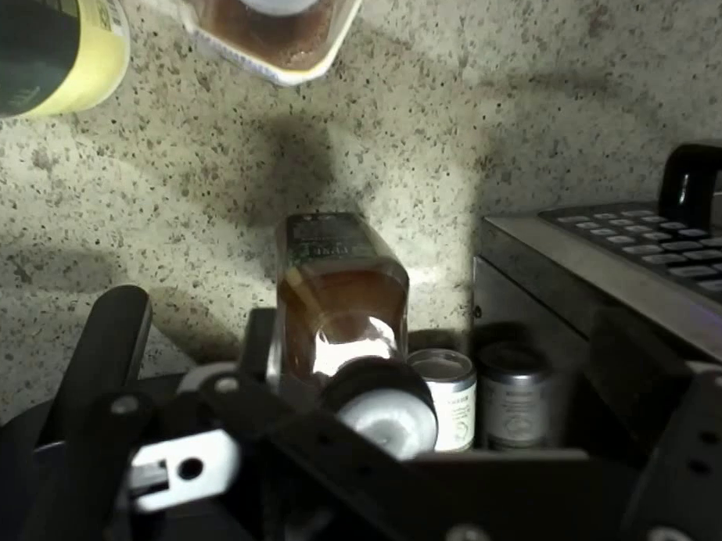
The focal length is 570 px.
1. How far from the camera would you say point (x=296, y=102) is?
35.7cm
2. Estimate the distance from the camera to point (x=565, y=262).
27.7cm
3. Find the distance between point (x=296, y=102) and point (x=615, y=493).
31.1cm
4. Give the depth of point (x=410, y=90) relative to the camera.
36.7cm
5. Checking: how far is point (x=615, y=493) from my camera right now?
9.0cm
